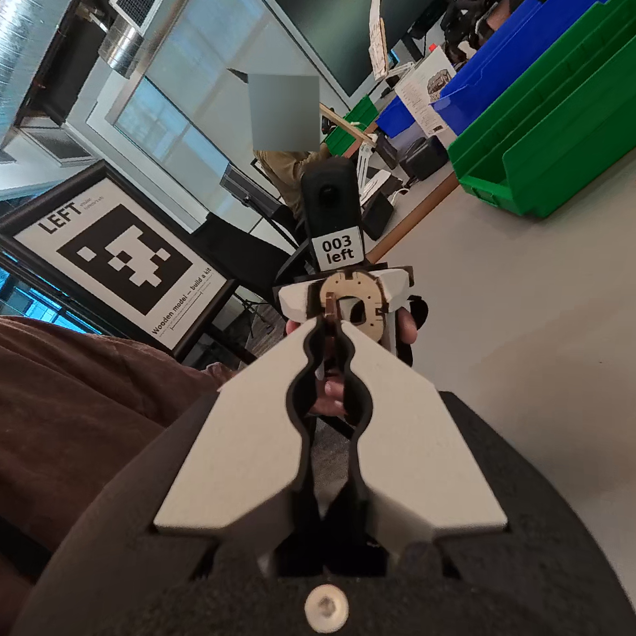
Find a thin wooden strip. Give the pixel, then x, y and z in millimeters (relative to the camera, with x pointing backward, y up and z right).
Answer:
[329, 308], at (-145, 2, 5)

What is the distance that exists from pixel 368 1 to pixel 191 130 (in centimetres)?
272.9

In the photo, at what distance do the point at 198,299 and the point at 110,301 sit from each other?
0.147 metres

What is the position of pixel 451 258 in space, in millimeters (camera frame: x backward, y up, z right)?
(-568, 87, 209)

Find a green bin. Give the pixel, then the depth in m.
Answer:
[601, 107], 0.395 m

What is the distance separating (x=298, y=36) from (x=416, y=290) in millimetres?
5198

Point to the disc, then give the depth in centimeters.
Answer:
(362, 300), 15.3 centimeters

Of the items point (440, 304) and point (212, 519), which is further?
point (440, 304)

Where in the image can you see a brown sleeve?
(20, 418)

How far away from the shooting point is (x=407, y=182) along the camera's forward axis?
945mm

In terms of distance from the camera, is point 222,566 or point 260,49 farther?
point 260,49

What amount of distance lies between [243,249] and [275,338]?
2228mm

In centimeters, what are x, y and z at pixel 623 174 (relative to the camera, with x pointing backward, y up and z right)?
(-40.1, 15.2, 33.4)

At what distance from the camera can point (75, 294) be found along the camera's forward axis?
569mm

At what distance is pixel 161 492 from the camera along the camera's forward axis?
6.7 cm

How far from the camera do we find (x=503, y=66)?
2.308ft

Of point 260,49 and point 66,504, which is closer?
point 66,504

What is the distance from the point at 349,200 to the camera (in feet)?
0.950

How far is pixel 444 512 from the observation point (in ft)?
0.200

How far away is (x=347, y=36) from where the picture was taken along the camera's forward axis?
3.358 meters

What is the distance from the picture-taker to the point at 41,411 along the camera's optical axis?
0.297 meters
